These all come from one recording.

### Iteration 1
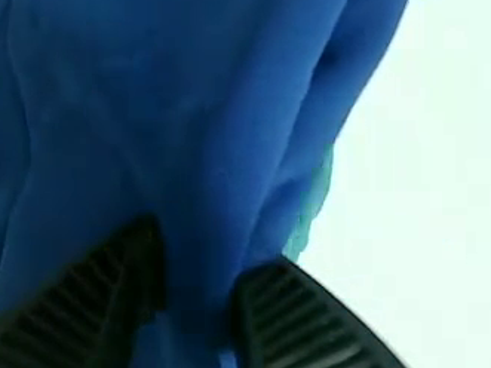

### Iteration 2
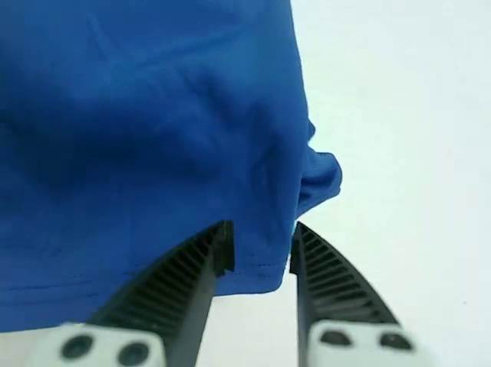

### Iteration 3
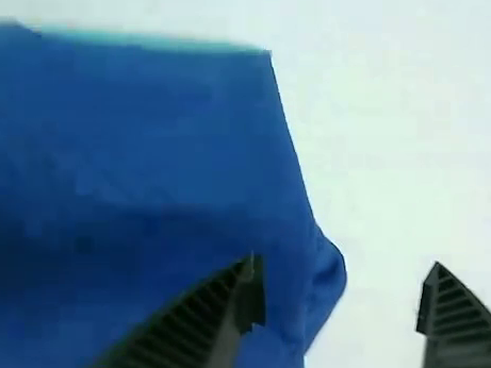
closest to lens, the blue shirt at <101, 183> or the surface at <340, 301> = blue shirt at <101, 183>
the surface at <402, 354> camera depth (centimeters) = 24
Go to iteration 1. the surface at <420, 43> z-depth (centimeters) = 37
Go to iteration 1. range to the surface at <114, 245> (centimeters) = 12
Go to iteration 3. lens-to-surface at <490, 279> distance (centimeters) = 25
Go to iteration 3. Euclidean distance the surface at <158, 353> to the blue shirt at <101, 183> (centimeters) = 11
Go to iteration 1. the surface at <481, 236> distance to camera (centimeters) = 40
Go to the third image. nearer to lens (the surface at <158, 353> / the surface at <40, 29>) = surface at <158, 353>
